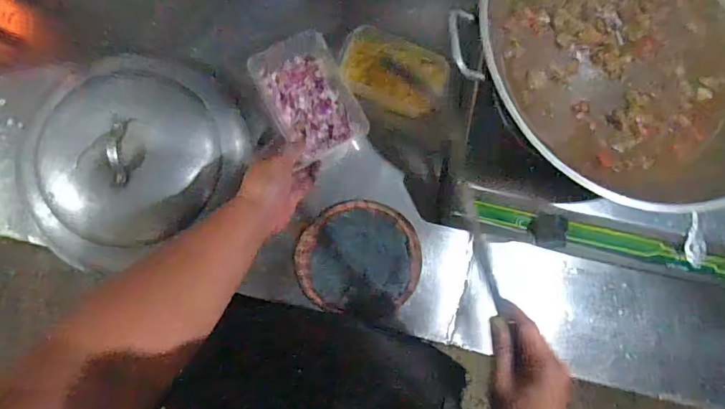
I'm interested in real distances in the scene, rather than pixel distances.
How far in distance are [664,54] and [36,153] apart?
82.4 cm

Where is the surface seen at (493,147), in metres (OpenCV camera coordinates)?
(0.188, -0.082, 0.656)

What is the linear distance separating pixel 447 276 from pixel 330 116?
0.976 feet

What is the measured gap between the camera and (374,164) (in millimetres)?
700

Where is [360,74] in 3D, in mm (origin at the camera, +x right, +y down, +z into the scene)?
(-3, -189, 667)

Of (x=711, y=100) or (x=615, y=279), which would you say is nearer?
(x=711, y=100)

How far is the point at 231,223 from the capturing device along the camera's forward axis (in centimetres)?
46.6

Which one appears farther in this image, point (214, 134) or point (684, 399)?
point (684, 399)

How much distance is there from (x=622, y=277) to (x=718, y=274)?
0.447 feet

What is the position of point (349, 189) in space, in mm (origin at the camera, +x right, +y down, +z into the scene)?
(-20, -24, 704)

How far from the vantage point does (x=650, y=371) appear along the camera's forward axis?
2.334ft

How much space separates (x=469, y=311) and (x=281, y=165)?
14.69 inches

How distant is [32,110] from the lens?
2.182 ft

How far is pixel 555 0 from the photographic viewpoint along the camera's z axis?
0.56 m

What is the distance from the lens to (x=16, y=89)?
0.67 meters

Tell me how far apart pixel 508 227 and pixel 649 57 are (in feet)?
0.90

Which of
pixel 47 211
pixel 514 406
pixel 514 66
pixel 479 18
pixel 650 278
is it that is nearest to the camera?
pixel 514 406

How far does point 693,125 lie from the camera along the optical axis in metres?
0.56

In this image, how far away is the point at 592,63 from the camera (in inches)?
21.84

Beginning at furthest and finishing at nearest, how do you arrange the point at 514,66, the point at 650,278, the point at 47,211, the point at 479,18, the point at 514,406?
the point at 650,278 > the point at 47,211 > the point at 514,66 > the point at 479,18 > the point at 514,406

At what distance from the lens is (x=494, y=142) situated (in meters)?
0.65

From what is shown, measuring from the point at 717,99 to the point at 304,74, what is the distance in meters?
0.54

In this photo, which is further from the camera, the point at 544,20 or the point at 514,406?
the point at 544,20
